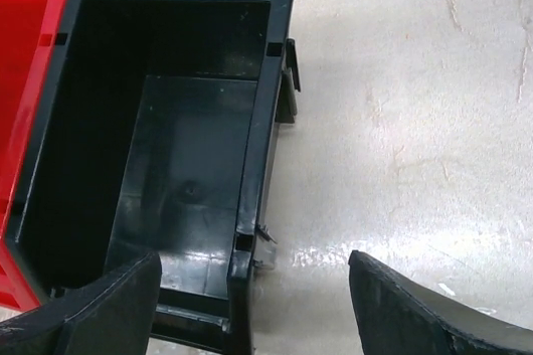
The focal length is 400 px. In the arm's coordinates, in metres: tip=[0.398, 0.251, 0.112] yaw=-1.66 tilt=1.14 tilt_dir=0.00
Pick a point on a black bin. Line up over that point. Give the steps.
Black bin: at (166, 98)
Spot straight below the gripper: (260, 266)
Gap right in the picture ≈ -0.077 m
Gap up in the picture ≈ 0.125 m
Picture right, in the arm's axes = (cos(yaw), sin(yaw)) = (cos(-1.66), sin(-1.66)) = (-0.089, -0.996)
Picture up, in the arm's axes = (-sin(yaw), cos(yaw)) = (0.996, -0.089)
Move = gap right × picture right + gap up × picture up = -0.077 × (-0.089, -0.996) + 0.125 × (0.996, -0.089) = (0.131, 0.066) m
Target = tip + move = (0.398, 0.251) + (0.131, 0.066) = (0.529, 0.317) m
Length of the move = √(0.131² + 0.066²) = 0.147 m
Lined up before moving (within 0.02 m)? 0.147 ≥ 0.02, so no
